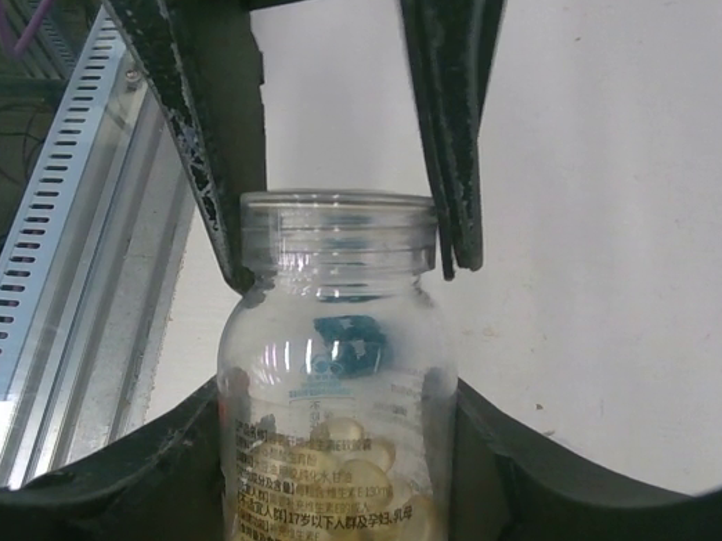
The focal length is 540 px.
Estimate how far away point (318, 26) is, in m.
0.437
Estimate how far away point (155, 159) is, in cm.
39.4
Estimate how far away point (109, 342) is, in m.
0.339
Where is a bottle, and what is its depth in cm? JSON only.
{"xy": [336, 365], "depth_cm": 9.5}
